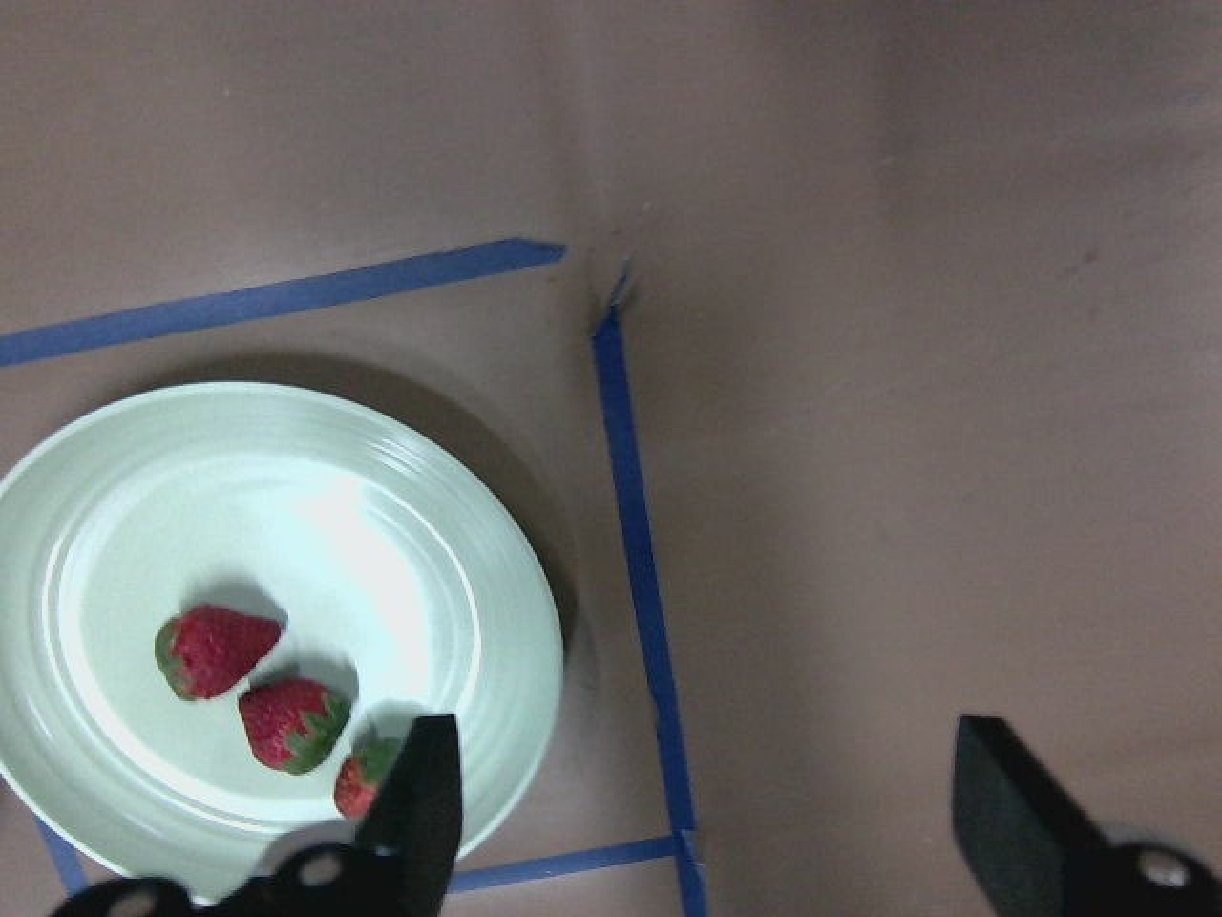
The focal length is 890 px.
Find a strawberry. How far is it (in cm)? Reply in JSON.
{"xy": [205, 648], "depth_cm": 28.8}
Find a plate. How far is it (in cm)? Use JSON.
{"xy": [281, 501], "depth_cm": 29.6}
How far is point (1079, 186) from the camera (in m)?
0.28
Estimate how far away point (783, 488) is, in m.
0.31
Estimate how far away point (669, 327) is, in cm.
29.1
